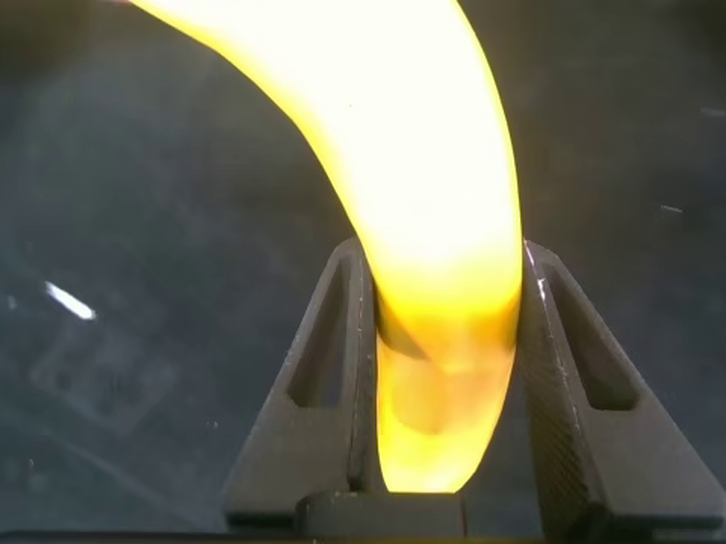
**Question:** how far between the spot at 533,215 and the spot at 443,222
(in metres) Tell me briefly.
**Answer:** My estimate is 0.115 metres.

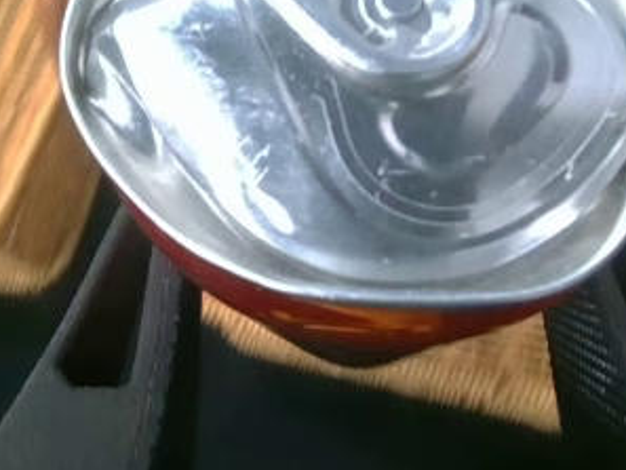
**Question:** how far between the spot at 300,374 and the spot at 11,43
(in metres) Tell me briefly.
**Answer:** My estimate is 0.267 metres.

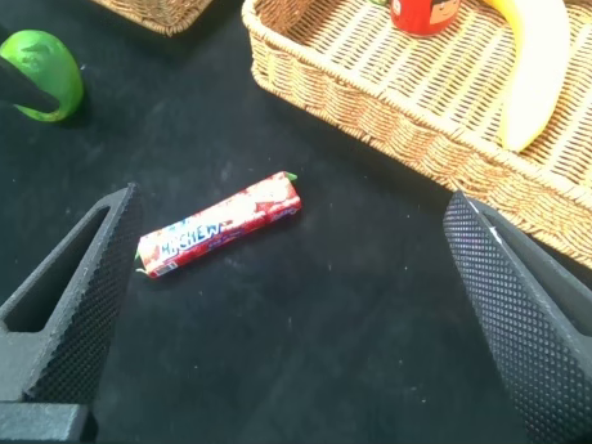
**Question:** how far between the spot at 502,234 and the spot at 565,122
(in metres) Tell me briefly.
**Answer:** My estimate is 0.302 metres.

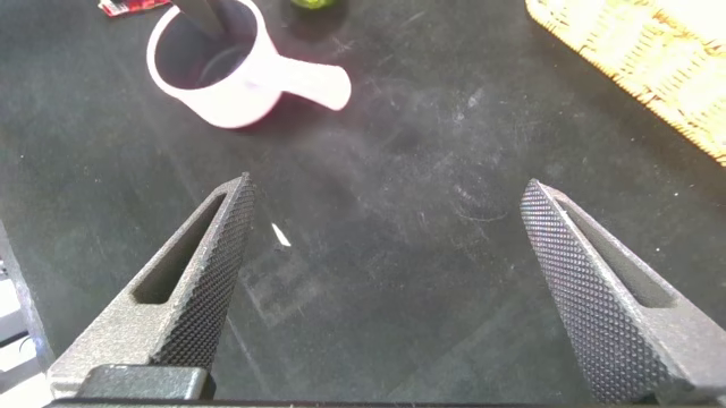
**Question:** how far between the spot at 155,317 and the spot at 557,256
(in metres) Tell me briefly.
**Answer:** My estimate is 0.104 metres.

